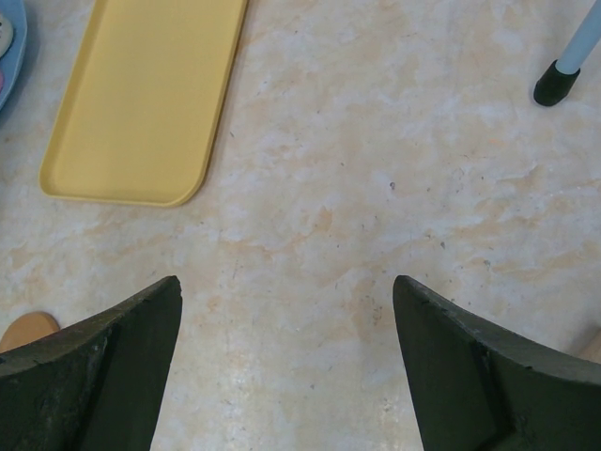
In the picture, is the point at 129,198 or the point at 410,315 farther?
the point at 129,198

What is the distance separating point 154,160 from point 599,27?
1.167ft

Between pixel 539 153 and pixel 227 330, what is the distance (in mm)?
256

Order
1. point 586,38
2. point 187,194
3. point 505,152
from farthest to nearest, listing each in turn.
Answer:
1. point 187,194
2. point 505,152
3. point 586,38

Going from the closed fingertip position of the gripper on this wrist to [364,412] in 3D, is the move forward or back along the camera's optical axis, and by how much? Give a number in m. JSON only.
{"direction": "forward", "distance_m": 0.116}

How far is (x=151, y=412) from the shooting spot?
0.379 feet

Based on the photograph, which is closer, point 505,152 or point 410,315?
point 410,315

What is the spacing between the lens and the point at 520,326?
244 millimetres

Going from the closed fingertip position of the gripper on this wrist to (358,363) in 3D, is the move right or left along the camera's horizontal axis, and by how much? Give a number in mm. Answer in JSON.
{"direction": "right", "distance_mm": 44}

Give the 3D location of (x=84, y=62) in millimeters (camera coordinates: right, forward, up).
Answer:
(-257, 478, 194)

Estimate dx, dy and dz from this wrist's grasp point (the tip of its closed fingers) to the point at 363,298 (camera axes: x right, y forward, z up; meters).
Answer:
(0.049, 0.136, -0.029)

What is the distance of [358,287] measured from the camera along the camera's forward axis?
28.9cm

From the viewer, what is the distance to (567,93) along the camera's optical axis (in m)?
0.260

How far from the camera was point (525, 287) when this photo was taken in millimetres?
249

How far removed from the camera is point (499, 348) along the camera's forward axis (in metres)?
0.082

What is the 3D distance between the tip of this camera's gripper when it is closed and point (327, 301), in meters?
0.151

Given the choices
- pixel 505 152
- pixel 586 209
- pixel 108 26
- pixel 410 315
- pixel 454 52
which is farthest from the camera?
pixel 108 26

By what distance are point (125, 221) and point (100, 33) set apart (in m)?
0.256

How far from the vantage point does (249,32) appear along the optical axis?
39.5 centimetres

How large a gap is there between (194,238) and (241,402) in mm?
141

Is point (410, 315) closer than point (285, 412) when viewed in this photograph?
Yes

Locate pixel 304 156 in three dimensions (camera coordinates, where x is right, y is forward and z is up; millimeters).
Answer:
(3, 334, 56)

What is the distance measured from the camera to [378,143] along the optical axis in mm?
312

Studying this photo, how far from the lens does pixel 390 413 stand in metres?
0.259

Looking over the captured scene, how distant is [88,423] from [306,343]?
223 millimetres

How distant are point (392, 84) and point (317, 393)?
239 millimetres

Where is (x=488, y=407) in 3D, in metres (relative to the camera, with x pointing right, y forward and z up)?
(0.036, 0.078, -0.035)
